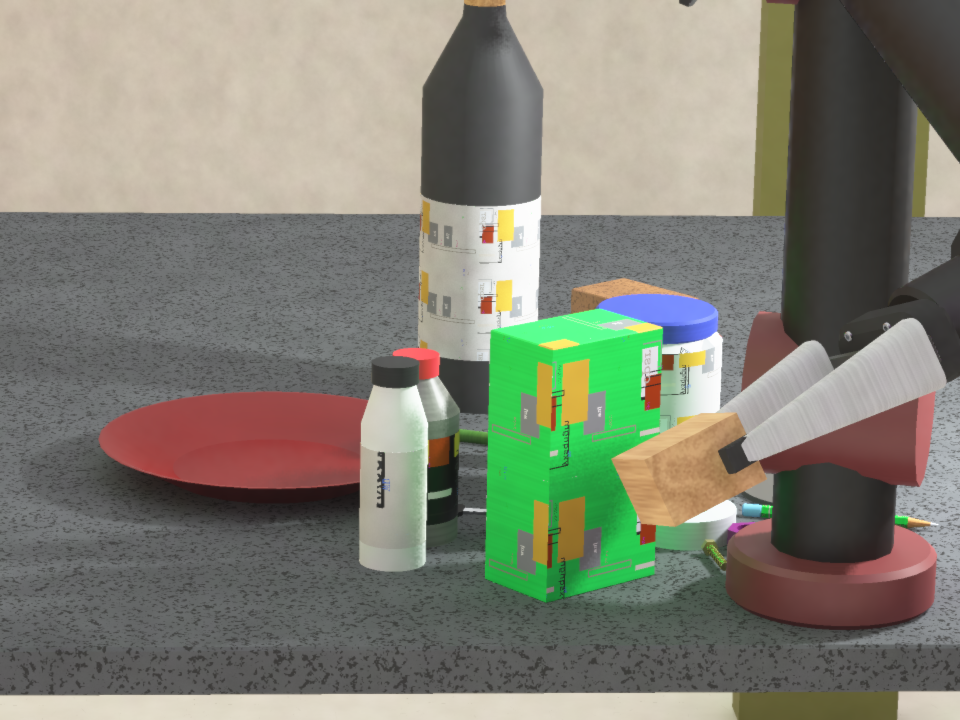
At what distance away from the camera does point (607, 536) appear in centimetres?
221.2

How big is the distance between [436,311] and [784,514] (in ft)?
1.593

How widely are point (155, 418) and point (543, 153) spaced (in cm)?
356.2

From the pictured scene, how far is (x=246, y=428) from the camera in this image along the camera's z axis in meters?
2.518

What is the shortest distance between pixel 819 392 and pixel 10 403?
3.535ft

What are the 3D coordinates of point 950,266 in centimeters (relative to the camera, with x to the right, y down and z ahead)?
(22.9, -4.5, 173.0)

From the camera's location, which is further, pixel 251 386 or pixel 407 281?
pixel 407 281

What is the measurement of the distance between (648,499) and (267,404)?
0.919 m

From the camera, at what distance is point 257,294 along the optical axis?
2.933 meters

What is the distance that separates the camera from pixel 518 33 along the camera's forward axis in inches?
235.73

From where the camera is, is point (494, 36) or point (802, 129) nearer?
point (802, 129)

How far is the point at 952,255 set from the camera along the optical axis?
1775 millimetres

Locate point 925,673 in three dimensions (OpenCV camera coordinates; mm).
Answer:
(267, 188, 2134)

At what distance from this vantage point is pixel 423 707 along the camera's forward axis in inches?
160.96

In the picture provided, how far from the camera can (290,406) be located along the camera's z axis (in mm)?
2539

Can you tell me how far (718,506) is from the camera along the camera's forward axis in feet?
7.634

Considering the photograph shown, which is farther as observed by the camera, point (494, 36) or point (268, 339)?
point (268, 339)
